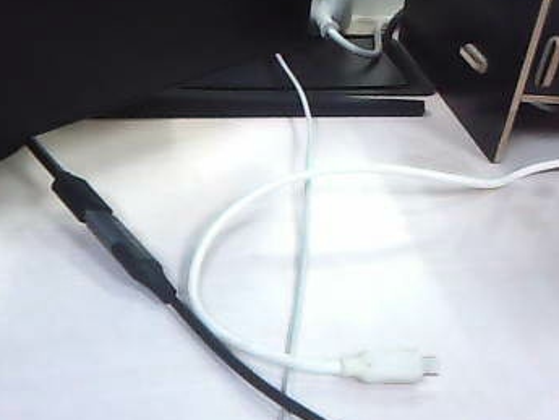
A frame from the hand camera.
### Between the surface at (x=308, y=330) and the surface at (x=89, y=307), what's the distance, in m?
Just about 0.095 m.

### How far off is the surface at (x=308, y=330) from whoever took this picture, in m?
The surface at (x=308, y=330) sits about 0.320 m away.

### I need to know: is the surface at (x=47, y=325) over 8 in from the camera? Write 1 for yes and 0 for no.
1

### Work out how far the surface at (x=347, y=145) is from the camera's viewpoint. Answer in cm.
Close to 45.8 cm.

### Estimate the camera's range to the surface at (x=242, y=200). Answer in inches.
Looks like 15.4 in.

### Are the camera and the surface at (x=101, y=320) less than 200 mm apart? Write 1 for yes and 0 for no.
0

